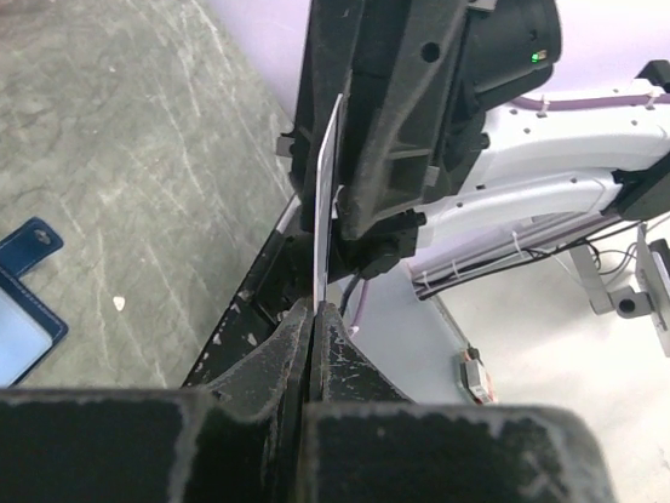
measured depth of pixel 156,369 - 328 millimetres
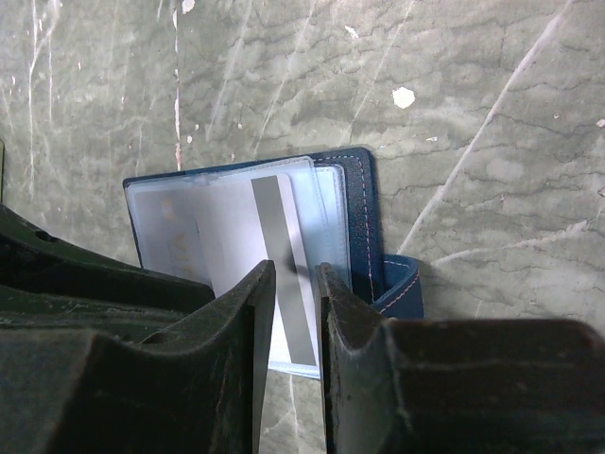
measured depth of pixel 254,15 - 149 millimetres
